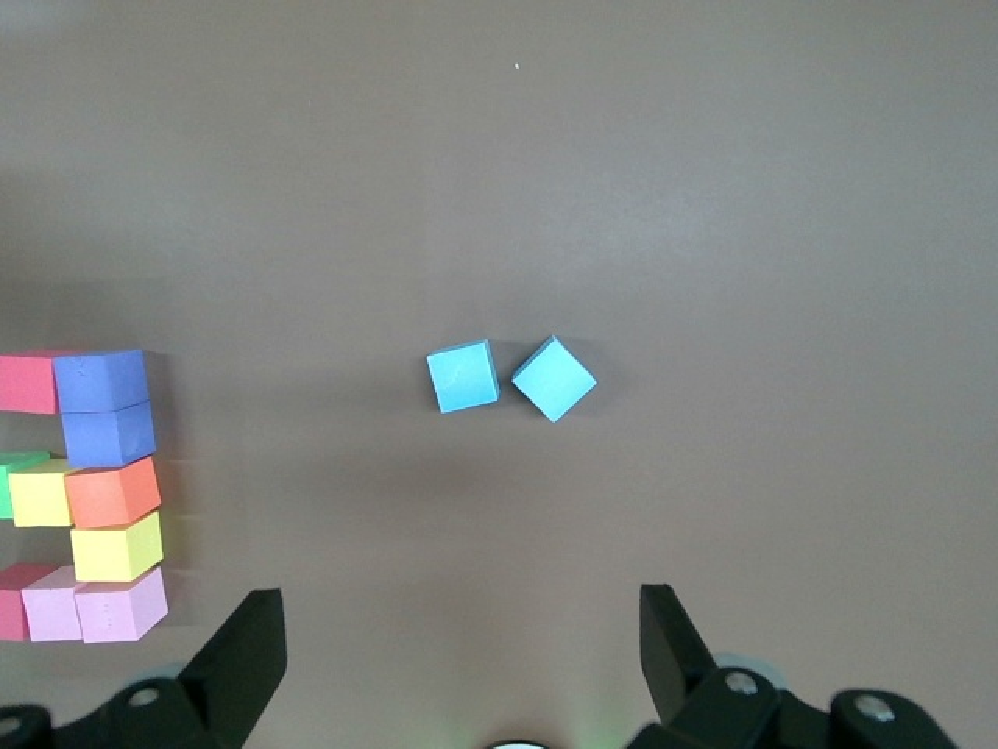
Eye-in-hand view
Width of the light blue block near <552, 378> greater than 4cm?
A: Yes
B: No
A
